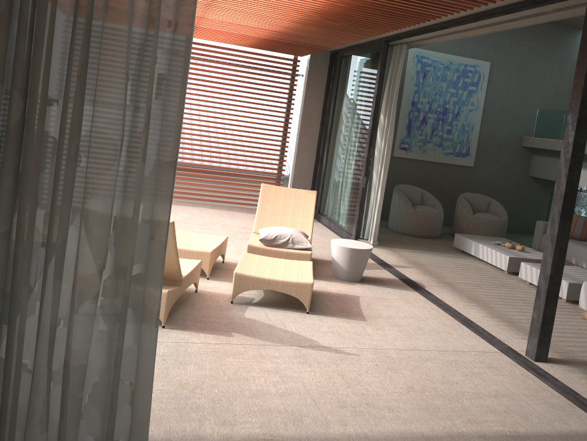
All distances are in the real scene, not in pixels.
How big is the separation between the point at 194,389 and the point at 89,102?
2.19 meters

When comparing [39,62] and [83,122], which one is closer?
[39,62]

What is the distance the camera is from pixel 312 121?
414 inches

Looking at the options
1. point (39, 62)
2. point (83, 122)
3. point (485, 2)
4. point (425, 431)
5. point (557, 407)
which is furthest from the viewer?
point (485, 2)

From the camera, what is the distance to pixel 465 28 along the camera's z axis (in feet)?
21.4

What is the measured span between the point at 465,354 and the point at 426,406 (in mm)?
1138

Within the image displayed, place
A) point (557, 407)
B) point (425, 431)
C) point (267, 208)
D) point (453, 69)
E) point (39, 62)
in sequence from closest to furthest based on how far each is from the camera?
point (39, 62), point (425, 431), point (557, 407), point (267, 208), point (453, 69)

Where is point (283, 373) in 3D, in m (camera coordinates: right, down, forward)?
(-0.06, 1.00, 3.98)

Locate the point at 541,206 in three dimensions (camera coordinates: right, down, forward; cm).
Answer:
(510, -29, 1200)

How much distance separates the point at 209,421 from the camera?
3.27 meters

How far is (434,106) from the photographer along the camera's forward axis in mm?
10982

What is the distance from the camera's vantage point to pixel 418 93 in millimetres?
10855

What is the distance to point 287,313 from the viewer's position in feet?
17.0

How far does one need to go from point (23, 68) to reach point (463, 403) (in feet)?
10.9

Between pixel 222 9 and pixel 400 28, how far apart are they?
2016 millimetres

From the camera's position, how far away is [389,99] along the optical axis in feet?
27.6

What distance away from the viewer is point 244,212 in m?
10.1

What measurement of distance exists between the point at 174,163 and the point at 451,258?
7110 mm

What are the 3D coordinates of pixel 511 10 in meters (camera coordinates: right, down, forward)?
(2.00, -1.92, 5.21)

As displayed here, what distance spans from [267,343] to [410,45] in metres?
5.52

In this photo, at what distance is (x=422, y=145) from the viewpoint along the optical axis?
11.1 meters

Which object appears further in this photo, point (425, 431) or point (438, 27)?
point (438, 27)

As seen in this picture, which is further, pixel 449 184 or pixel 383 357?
pixel 449 184
